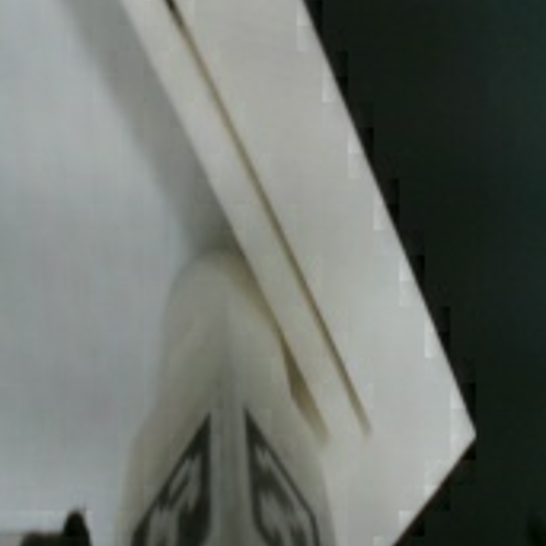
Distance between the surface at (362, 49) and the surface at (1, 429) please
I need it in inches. 4.6 inches.
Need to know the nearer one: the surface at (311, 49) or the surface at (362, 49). The surface at (311, 49).
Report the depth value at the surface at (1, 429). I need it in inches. 5.7 inches.
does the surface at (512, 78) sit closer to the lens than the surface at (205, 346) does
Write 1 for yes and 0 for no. 0
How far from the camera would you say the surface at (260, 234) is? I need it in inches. 4.5 inches.
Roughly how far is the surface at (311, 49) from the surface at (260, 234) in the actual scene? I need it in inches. 1.0 inches.
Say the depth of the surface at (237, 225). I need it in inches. 4.5 inches.
